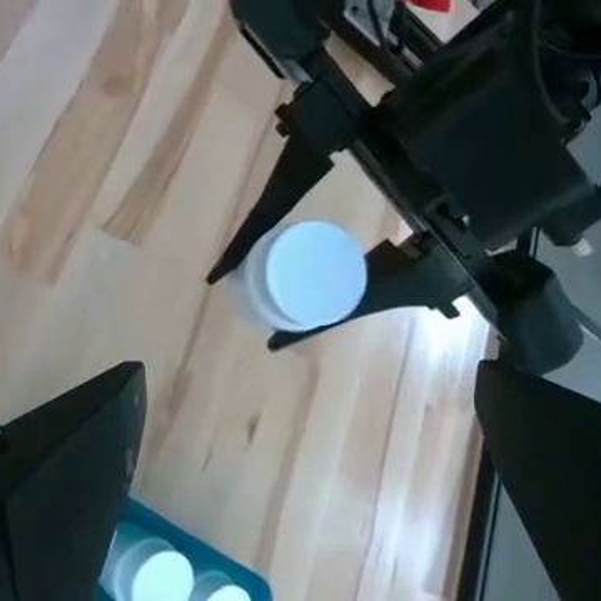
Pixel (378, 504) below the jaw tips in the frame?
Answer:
Yes.
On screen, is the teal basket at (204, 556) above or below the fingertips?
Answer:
Below.
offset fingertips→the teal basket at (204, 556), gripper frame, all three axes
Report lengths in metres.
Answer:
Left by 0.052 m / down by 0.198 m / forward by 0.146 m.
